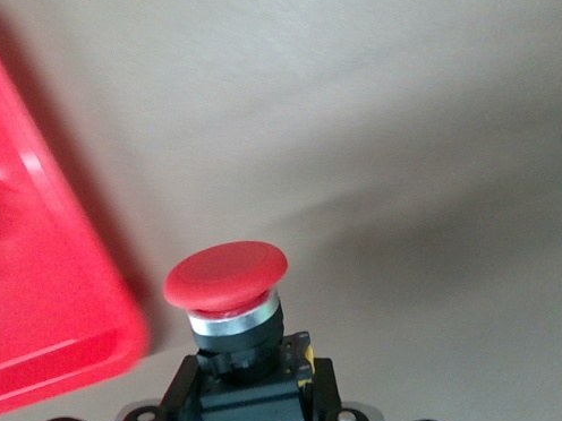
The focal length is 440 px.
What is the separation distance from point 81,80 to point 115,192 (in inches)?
2.80

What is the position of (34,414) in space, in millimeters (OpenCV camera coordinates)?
(-198, 164, 349)

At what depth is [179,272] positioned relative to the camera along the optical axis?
14.1 cm

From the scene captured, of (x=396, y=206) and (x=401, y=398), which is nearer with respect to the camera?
(x=396, y=206)

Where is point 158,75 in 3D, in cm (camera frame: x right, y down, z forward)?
(-7.3, -8.0, 26.0)

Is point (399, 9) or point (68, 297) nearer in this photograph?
point (399, 9)

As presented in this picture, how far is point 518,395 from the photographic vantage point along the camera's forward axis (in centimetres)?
28.8

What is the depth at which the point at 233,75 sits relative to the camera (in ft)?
0.835

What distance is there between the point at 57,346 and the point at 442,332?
274 millimetres

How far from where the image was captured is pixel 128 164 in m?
0.278

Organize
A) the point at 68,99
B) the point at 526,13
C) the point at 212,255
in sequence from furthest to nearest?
the point at 68,99 > the point at 526,13 > the point at 212,255

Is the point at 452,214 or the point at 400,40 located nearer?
the point at 400,40

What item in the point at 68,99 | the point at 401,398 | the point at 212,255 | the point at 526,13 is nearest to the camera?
the point at 212,255

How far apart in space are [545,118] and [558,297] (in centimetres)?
11.0

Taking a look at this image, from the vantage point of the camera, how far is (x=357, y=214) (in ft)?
0.881

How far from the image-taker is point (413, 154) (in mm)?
254

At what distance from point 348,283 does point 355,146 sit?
0.289 feet

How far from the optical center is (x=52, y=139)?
0.917 ft

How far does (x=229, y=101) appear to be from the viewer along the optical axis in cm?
25.9

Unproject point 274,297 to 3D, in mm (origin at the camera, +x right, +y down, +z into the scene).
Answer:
(-2, 27, 136)

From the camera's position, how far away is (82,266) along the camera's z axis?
0.301 metres

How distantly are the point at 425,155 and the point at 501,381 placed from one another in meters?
0.162

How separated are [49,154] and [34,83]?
0.050 metres
